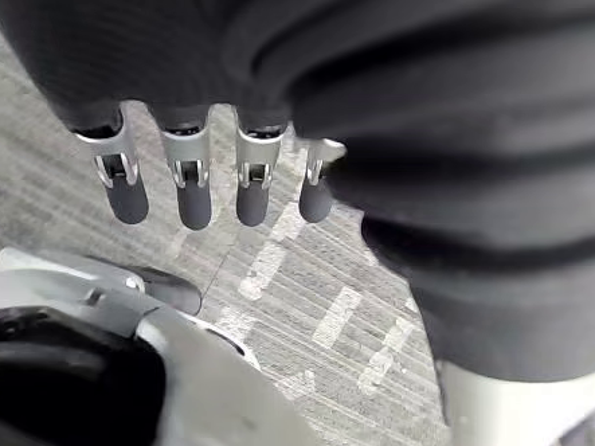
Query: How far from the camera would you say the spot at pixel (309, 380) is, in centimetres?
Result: 73.2 centimetres.
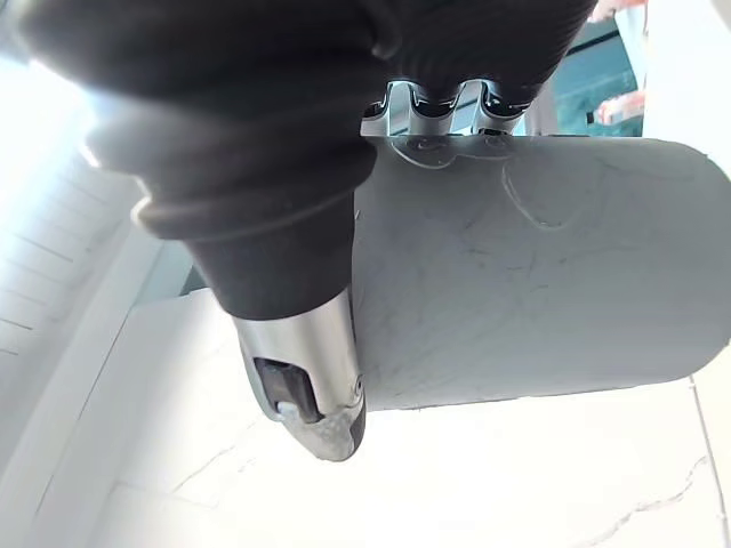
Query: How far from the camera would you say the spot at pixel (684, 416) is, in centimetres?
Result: 65.5 centimetres.
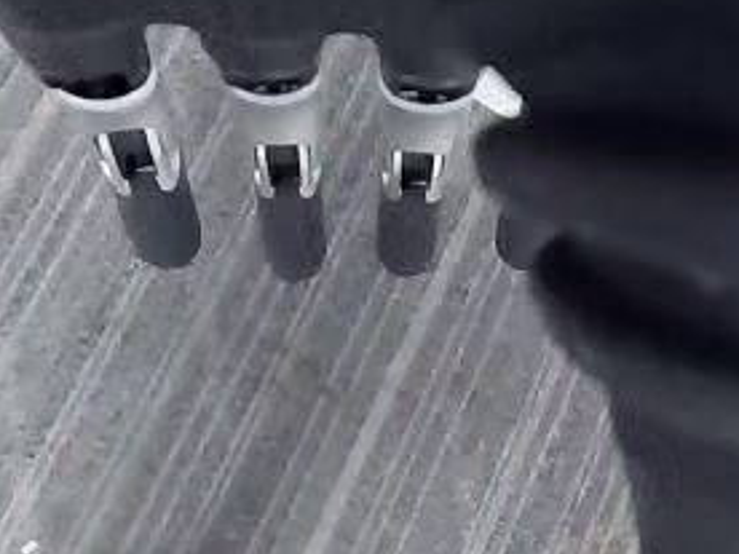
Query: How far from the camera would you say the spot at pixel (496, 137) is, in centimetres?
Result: 6.6 centimetres.
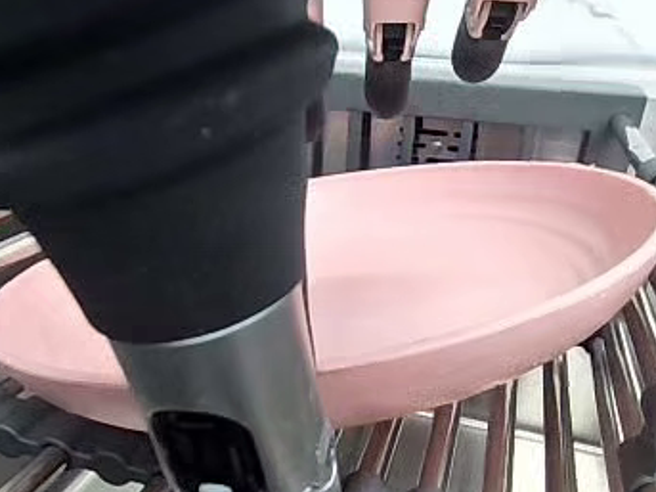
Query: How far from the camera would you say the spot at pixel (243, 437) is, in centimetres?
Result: 6.2 centimetres.
